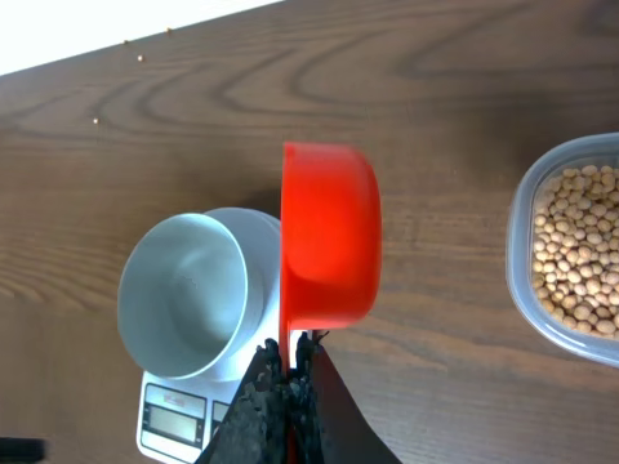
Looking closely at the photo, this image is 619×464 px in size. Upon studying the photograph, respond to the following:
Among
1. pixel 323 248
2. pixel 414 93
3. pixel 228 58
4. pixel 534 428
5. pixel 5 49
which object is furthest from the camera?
pixel 5 49

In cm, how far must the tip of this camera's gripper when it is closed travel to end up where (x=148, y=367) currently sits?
23.4

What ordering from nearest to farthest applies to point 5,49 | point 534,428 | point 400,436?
point 534,428, point 400,436, point 5,49

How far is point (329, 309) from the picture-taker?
0.088m

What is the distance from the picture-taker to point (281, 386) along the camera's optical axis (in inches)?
3.12

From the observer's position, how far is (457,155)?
33.2 centimetres

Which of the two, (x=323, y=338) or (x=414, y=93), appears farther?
(x=414, y=93)

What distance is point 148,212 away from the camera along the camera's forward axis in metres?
0.443

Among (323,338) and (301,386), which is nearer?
(301,386)

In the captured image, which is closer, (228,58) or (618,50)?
(618,50)

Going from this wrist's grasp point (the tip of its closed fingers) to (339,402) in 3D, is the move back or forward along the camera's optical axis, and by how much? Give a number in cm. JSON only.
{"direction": "back", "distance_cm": 2.6}

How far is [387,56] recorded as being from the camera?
0.377m

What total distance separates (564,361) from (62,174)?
562 millimetres

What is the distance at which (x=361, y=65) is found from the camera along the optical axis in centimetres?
38.5

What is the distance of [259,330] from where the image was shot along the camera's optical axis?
0.312 meters

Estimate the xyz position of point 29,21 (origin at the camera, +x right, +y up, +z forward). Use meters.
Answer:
(-0.368, 0.277, 0.516)

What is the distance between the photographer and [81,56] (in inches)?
22.43

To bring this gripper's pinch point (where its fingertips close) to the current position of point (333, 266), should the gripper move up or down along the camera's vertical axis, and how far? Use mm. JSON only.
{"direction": "up", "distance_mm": 27}

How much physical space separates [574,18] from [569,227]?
18.5cm

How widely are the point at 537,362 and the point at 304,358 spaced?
249 millimetres

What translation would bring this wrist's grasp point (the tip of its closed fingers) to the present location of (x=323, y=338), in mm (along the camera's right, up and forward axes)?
(18, -50, 240)

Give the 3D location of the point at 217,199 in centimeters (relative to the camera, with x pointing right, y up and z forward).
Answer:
(-9.2, 3.3, 41.2)

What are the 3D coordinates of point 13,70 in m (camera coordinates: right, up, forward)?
(-0.480, 0.263, 0.638)

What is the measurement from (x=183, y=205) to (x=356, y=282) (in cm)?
36.9

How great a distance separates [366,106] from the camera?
0.372 m

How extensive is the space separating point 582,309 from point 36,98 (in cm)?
70.0

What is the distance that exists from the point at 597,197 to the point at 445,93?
0.148 m
